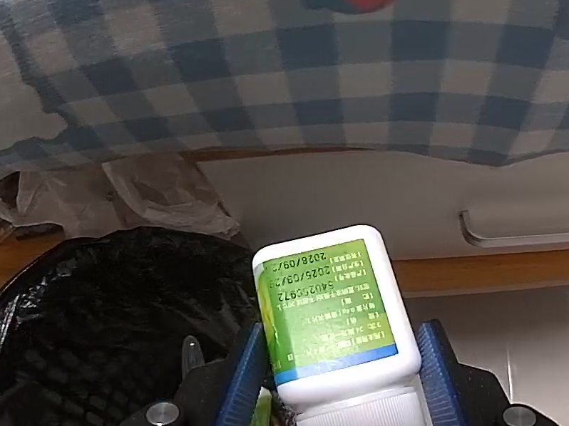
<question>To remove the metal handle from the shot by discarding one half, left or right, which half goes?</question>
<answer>right</answer>
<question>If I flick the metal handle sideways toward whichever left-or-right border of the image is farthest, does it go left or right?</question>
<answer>left</answer>
